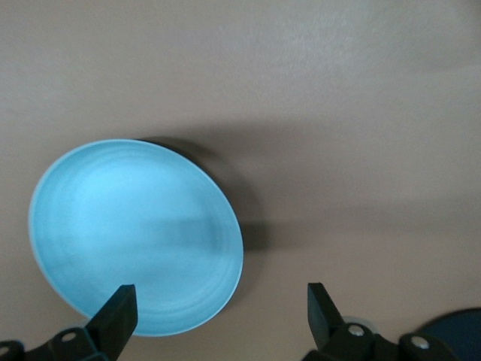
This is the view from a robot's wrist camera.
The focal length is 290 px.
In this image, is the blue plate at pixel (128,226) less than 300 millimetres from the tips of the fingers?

yes

